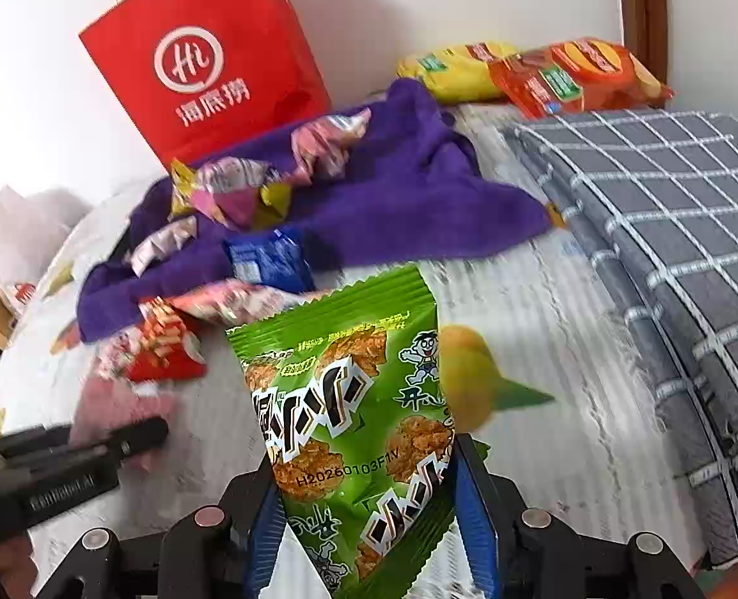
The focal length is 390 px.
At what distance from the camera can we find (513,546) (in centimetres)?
6.1

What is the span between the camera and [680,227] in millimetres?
169

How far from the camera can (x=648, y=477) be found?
0.399 feet

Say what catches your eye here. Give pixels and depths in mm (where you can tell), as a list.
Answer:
- green snack packet [353,419]: 90 mm
- folded grey checked cloth [717,303]
- red paper bag [212,67]: 364 mm

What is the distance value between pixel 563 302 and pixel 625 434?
3.16 inches

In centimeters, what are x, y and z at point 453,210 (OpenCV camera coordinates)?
(4.9, -5.3, 22.4)

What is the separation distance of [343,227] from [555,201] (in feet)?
0.463

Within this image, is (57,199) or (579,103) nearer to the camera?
(579,103)

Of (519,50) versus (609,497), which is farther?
(519,50)

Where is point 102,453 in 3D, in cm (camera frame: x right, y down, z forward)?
(-11.5, 6.2, 13.1)

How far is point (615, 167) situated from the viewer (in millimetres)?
215

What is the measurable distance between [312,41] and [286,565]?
56.6 centimetres

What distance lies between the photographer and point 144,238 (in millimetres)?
370

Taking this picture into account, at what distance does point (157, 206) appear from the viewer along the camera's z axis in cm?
39.9

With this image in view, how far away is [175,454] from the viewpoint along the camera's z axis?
0.195 metres

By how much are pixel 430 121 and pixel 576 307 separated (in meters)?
0.193

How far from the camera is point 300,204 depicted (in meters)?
0.327

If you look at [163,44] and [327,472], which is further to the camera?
[163,44]
